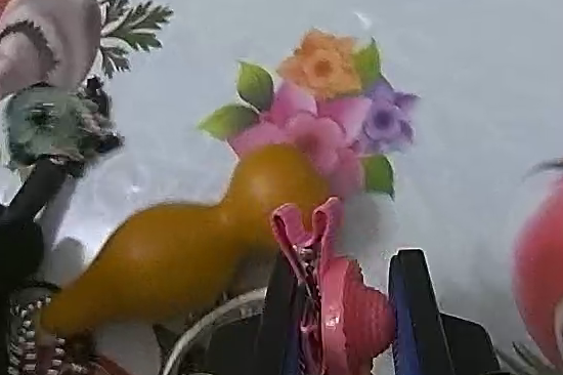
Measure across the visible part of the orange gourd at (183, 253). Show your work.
Real size ~ 2.7 cm
Endpoints: (158, 205), (210, 304)
Size in pixels = sqrt((210 - 158)**2 + (304 - 205)**2) = 112 px
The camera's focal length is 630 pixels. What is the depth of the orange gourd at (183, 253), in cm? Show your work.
Distance from the camera = focal length * real size / size in pixels = 630 * 2.7 / 112 = 15.2 cm
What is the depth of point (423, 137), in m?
0.170
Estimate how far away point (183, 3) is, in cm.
20.2
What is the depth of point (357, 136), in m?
0.173
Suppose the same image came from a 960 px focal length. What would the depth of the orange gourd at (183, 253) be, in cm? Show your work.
Distance from the camera = focal length * real size / size in pixels = 960 * 2.7 / 112 = 23.1 cm
